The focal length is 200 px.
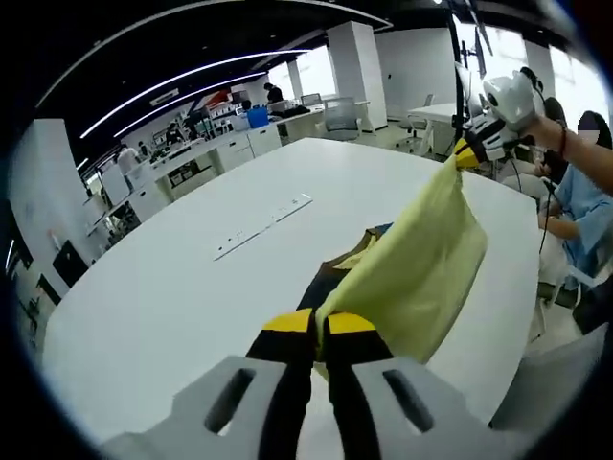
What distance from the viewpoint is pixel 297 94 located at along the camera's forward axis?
5.34m

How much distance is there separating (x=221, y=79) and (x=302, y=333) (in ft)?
23.67

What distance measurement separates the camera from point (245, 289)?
0.33 meters

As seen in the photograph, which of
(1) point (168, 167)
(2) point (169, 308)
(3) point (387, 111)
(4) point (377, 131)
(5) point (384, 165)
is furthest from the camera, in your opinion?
(3) point (387, 111)

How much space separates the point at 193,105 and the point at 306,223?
6.76 metres

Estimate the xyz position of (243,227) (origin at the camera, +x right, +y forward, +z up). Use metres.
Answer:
(-0.182, 0.489, -0.002)

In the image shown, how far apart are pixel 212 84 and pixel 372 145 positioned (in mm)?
5384

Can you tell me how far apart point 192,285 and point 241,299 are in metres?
0.14

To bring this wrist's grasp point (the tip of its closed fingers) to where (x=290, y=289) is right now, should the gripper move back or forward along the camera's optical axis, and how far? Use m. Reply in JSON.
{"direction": "forward", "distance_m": 0.194}

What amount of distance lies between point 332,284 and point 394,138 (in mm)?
3732

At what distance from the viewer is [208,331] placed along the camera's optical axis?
0.27 metres

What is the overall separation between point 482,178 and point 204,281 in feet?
2.70

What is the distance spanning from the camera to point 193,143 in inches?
143.89

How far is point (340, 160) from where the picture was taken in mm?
730

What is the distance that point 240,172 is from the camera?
864 millimetres

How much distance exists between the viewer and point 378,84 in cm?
354.6

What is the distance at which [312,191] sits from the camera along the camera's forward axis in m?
0.57

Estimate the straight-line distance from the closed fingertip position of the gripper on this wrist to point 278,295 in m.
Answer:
0.21

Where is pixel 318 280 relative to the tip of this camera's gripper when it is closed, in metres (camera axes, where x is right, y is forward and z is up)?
(0.007, 0.193, -0.036)

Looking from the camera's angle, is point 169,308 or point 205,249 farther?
point 205,249

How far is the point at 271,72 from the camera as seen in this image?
5412 millimetres

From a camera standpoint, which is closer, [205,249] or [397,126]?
[205,249]

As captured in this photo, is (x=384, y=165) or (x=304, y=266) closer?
(x=304, y=266)

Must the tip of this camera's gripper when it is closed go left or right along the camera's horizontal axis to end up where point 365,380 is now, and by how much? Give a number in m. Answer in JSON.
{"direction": "right", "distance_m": 0.019}

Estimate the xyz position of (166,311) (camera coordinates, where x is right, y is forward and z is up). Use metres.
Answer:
(-0.309, 0.305, -0.176)

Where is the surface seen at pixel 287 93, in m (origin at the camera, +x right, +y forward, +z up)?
(-0.903, 5.481, 4.301)

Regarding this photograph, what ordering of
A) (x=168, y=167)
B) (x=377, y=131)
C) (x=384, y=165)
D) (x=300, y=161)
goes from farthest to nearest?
(x=377, y=131) > (x=168, y=167) > (x=300, y=161) > (x=384, y=165)
